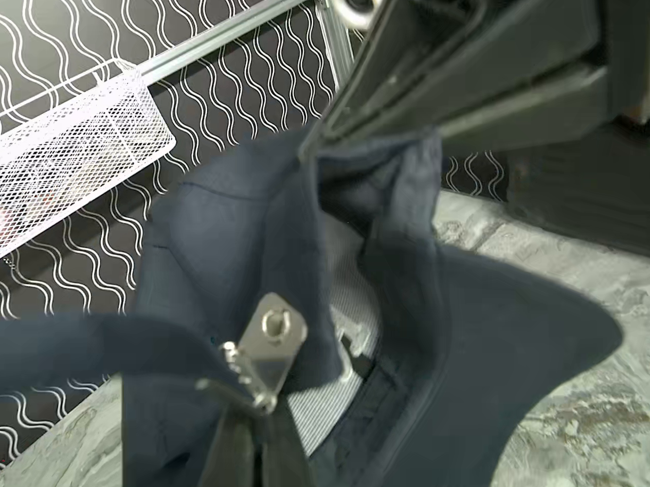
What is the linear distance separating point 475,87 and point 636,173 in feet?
1.529

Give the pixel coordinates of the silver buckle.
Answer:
(272,347)

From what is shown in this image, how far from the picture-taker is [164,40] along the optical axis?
0.497 m

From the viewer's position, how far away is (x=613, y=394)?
0.418 meters

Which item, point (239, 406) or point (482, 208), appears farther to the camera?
point (482, 208)

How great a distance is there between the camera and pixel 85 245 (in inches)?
19.48

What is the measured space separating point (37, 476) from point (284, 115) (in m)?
0.697

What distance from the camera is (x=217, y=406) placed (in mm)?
123

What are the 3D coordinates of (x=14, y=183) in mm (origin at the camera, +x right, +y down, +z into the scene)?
(-337, -59, 315)

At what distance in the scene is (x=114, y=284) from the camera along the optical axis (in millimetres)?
543

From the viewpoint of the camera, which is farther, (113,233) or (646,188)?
(113,233)

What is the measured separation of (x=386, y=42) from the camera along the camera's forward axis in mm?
116

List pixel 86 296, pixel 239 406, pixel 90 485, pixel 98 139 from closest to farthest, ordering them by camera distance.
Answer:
1. pixel 239 406
2. pixel 98 139
3. pixel 90 485
4. pixel 86 296

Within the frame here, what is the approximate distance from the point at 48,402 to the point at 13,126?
0.428m

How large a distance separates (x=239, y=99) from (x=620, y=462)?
0.642 m

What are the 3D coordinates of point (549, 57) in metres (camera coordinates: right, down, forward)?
(0.052, -0.042, 0.089)

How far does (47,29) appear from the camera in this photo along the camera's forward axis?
1.281 feet

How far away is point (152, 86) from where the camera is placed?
1.626ft
